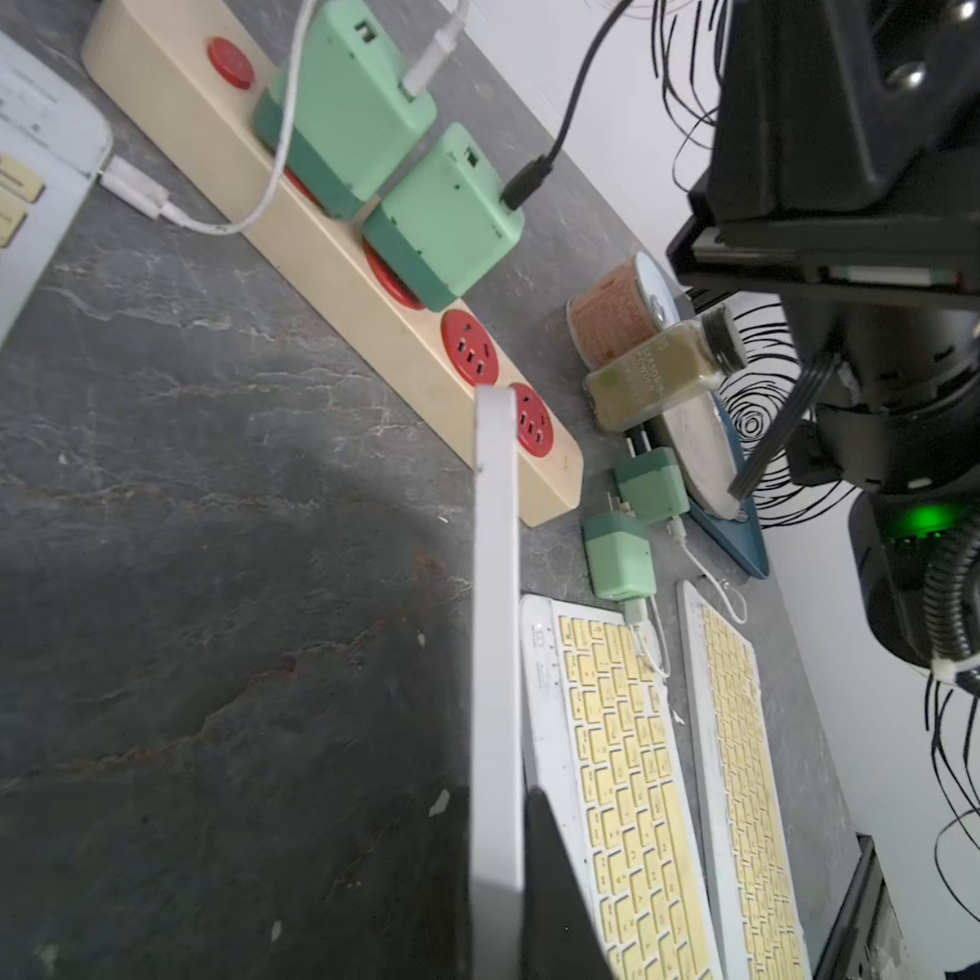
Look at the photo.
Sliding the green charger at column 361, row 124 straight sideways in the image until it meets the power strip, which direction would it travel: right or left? left
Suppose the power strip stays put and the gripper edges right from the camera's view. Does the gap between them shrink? no
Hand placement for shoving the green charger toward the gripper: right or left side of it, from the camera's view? left
